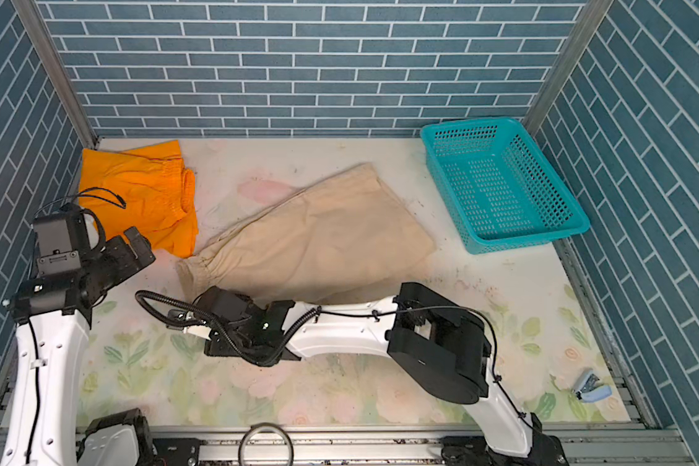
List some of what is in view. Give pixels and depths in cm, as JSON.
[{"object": "coiled black cable", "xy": [291, 442], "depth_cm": 77.5}, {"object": "small blue white clip", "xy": [586, 391], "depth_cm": 81.4}]
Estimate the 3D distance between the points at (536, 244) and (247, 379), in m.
0.685
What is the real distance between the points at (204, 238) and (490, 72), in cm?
80.2
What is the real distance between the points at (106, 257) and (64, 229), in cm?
11.8
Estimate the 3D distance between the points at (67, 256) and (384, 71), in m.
0.828
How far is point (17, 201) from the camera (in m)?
0.951
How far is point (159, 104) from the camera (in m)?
1.209
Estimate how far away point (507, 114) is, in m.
1.222
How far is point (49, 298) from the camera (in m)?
0.515
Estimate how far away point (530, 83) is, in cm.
114.2
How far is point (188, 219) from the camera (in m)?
1.048
